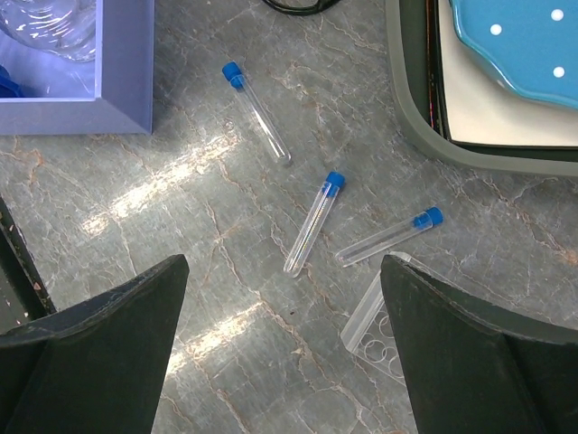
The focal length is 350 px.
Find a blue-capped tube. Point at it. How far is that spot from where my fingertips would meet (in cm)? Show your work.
Where the fingertips would meet: pixel (282, 267), depth ≈ 14.9 cm
Blue-capped tube: pixel (318, 214), depth ≈ 26.5 cm
Ahead = object depth - fingertip depth = 26.5 - 14.9 = 11.6 cm
Right of the fingertips ≈ 2.5 cm
Down from the fingertips ≈ -2.3 cm
Straight-line distance = √(ahead² + right² + down²) = √(11.6² + 2.5² + (-2.3)²) = 12.1 cm
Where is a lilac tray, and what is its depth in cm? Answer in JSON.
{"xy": [103, 95], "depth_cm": 20.3}
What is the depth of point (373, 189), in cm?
27.2
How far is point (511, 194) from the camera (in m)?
0.27
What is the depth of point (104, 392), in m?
0.08
